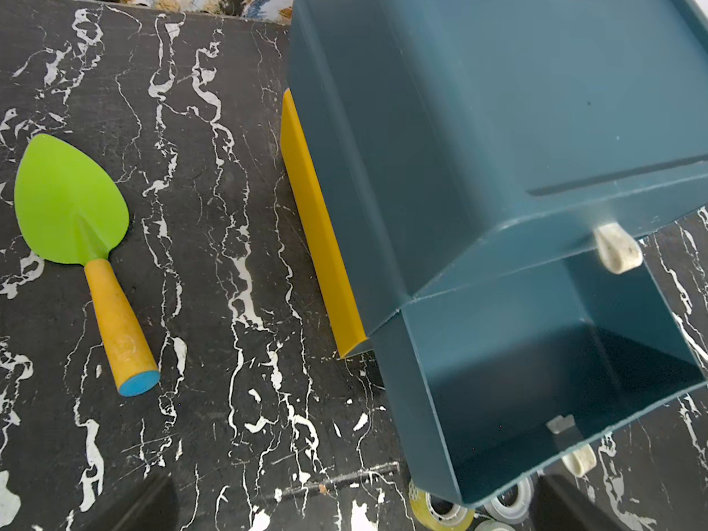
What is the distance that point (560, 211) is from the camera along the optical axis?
126 millimetres

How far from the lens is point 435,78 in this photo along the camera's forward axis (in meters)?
0.14

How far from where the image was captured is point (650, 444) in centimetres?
35.9

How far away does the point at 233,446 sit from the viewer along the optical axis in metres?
0.27

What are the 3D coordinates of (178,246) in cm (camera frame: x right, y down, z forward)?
(-14.5, -1.4, 31.8)

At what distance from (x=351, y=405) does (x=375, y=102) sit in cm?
21.7

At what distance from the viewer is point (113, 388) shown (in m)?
0.27

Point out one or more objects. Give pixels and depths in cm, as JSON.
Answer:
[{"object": "yellow slab", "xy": [319, 231], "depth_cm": 28.7}, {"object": "green trowel", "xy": [72, 202], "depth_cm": 30.3}]

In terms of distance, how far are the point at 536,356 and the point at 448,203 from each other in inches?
7.58

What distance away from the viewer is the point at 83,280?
0.29m

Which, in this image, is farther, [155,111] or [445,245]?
[155,111]

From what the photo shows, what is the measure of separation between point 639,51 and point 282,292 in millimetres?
269

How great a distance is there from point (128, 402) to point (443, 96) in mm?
274

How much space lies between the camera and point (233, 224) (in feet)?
1.11

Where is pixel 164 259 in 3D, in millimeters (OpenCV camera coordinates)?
(-153, -4, 311)

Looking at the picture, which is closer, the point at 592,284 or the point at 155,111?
the point at 592,284

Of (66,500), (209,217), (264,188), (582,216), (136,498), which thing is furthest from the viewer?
(264,188)

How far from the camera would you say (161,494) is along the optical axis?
0.305ft
